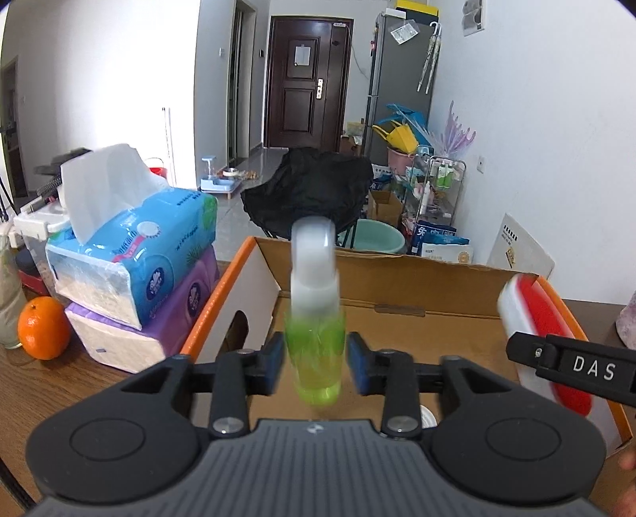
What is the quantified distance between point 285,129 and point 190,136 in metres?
2.238

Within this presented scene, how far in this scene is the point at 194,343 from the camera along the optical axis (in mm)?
165

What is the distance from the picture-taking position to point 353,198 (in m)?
1.348

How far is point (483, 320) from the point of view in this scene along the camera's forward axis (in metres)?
0.304

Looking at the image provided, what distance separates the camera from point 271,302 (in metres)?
0.288

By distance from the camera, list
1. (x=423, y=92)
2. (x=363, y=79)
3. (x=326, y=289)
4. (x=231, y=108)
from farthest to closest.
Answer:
(x=363, y=79)
(x=231, y=108)
(x=423, y=92)
(x=326, y=289)

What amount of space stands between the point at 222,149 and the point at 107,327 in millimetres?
3078

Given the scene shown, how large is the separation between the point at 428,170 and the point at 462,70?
0.875 metres

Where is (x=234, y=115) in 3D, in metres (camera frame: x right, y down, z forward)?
(-0.951, -1.725, 3.043)

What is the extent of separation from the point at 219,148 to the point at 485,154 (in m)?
2.456

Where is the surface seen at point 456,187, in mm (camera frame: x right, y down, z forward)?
(863, -477, 1654)

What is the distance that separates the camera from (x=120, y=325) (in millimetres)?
179

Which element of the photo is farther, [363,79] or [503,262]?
[363,79]

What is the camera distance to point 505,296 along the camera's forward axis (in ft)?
0.608

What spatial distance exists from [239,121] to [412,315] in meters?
3.620

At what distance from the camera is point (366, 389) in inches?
3.76

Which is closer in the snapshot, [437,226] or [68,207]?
[68,207]

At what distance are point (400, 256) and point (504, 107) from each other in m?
1.426

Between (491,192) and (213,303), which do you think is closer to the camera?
(213,303)

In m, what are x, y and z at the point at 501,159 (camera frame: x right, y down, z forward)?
(0.902, -0.516, 1.180)

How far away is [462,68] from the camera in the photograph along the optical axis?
1.541 meters

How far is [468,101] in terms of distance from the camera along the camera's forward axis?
1.515 metres

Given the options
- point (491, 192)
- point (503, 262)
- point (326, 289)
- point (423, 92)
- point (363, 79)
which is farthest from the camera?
point (363, 79)
